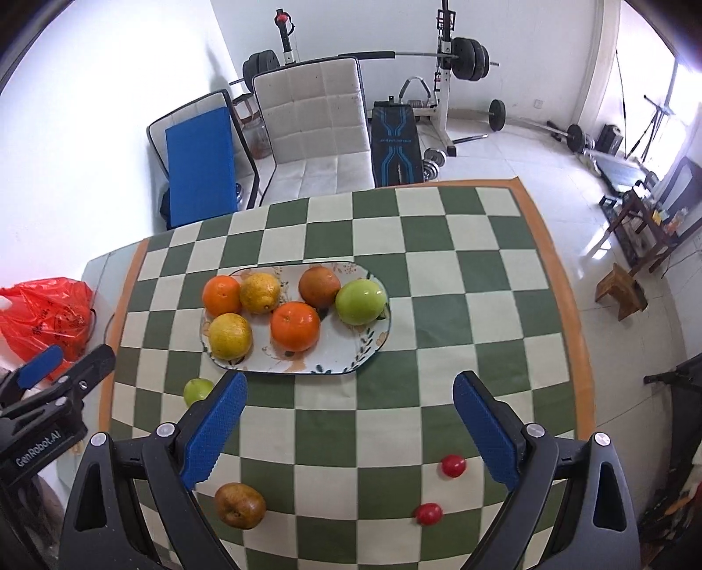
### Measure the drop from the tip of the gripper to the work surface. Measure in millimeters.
208

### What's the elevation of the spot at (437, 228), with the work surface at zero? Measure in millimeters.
0

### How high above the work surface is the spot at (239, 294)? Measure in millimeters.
51

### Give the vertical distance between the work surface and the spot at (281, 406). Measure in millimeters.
0

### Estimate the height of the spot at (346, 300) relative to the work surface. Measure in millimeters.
52

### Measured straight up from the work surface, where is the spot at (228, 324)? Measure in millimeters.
63

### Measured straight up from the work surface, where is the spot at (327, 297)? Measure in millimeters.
46

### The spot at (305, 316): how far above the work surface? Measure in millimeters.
51

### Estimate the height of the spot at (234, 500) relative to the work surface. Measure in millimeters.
54

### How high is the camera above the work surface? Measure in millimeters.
340

